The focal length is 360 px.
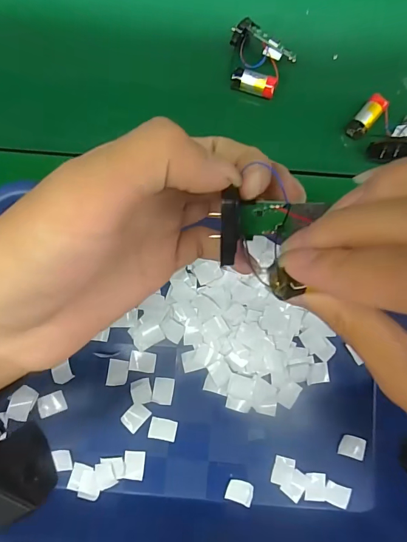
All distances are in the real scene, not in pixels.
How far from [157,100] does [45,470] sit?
16.67 inches

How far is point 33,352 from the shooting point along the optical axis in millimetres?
142

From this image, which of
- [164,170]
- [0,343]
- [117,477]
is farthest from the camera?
[117,477]

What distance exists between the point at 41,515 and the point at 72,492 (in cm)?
2.3

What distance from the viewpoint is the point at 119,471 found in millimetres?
271

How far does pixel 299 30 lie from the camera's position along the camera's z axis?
0.320m

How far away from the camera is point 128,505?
271mm

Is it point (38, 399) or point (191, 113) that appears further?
point (191, 113)

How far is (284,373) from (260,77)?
0.236m

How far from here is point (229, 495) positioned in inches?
10.67

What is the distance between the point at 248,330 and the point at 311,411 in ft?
0.258

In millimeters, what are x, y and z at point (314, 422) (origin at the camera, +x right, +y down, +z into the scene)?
(84, 116, 278)

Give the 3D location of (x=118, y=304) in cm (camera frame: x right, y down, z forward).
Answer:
(-3.8, 1.5, 16.4)

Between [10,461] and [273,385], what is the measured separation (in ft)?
0.618

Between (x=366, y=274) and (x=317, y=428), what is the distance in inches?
8.53

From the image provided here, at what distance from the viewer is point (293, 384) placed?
0.914 ft

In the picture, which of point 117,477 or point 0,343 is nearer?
point 0,343

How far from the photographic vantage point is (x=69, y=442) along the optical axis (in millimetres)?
275

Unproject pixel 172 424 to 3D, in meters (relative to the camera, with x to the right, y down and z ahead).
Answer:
(-0.024, 0.116, 0.275)

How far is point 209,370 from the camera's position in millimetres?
276

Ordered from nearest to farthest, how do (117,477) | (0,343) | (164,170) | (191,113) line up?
(164,170) < (0,343) < (117,477) < (191,113)

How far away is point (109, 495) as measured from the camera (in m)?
0.270

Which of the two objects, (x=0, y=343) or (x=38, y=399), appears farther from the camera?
(x=38, y=399)
